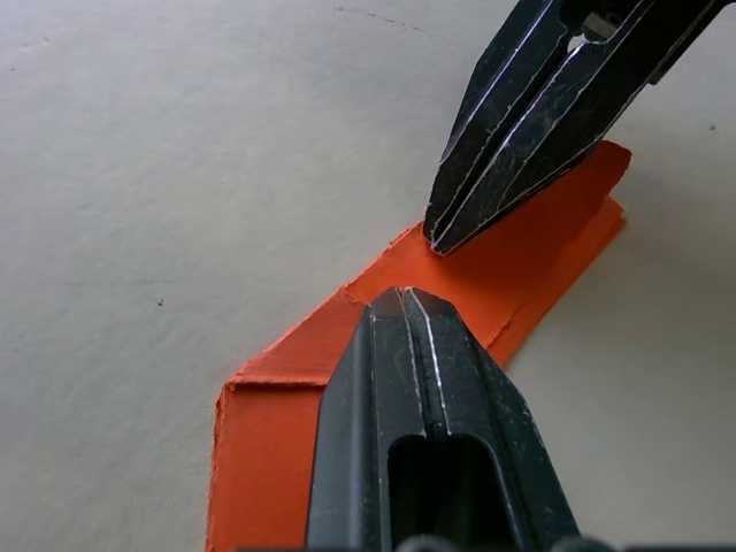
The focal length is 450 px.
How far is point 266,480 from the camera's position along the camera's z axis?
84 mm

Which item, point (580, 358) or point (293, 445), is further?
point (580, 358)

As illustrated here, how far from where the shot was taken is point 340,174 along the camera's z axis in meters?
0.12

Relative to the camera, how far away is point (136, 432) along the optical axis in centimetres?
8.6

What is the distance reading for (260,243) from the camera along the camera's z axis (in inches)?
4.36

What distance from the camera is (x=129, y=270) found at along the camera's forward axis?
103 mm

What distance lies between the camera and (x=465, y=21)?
0.17 m

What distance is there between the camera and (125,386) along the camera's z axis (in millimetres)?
90

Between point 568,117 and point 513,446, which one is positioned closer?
point 513,446

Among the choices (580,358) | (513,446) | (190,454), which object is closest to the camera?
(513,446)

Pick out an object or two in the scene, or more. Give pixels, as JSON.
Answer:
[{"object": "folded orange paper airplane", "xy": [506, 270]}]

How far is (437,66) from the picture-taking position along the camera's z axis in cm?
15.0

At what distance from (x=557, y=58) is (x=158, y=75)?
11.2 cm

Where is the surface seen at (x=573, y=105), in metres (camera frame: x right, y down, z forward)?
(0.041, -0.034, 0.091)

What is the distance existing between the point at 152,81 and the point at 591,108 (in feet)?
0.40

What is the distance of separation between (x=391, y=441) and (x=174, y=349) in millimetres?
58

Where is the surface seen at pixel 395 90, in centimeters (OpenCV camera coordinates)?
(0.8, -5.8, 14.2)

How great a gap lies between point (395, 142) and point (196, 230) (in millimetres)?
60
